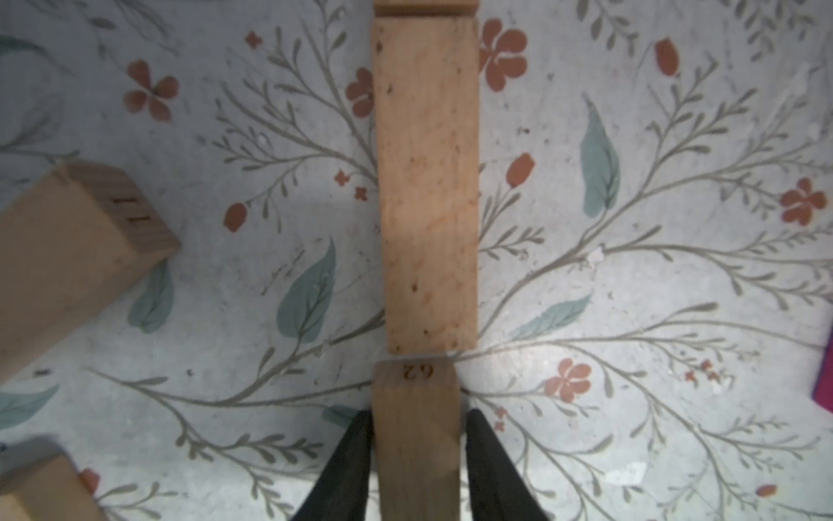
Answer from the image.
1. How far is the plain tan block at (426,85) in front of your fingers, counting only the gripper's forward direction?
About 1.3 centimetres.
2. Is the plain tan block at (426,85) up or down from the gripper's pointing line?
Go up.
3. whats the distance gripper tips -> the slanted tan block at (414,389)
Close to 2.3 centimetres.
